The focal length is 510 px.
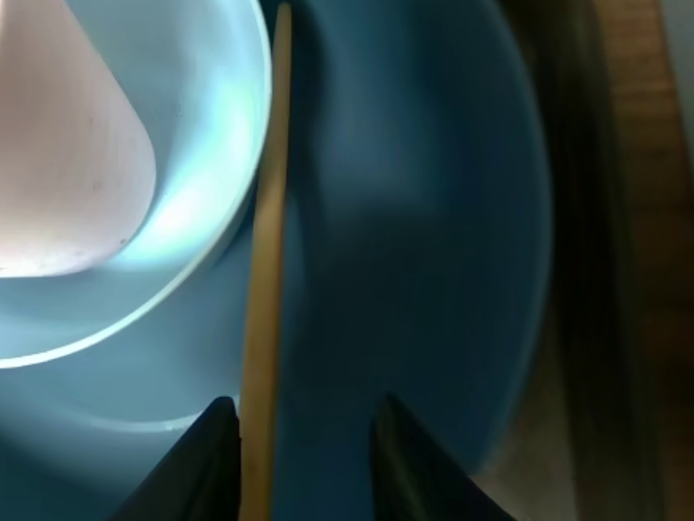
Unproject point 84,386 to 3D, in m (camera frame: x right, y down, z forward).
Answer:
(-0.078, 0.037, 0.144)

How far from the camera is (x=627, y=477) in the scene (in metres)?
0.144

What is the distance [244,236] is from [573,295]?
9.6cm

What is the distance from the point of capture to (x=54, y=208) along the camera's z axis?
3.66 inches

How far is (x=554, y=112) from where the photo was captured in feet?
0.532

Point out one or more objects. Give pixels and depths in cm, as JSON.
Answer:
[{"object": "saucer", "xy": [173, 241], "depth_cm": 14.3}, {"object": "dark plate", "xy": [425, 255], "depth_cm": 13.7}]

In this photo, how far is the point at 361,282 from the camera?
0.146 m

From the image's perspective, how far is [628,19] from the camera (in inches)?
6.68

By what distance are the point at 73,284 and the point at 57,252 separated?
0.090 feet

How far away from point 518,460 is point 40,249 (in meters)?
0.132

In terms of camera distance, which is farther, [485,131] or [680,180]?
[680,180]

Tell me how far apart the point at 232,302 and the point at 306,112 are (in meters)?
0.061

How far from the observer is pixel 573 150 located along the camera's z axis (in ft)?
0.525

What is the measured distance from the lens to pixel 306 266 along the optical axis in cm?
14.7

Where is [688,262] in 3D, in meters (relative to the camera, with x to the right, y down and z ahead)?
(0.096, 0.000, 0.155)

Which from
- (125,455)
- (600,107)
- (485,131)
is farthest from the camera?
(600,107)

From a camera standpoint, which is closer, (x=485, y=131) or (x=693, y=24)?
(x=485, y=131)

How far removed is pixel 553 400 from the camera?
0.147 m
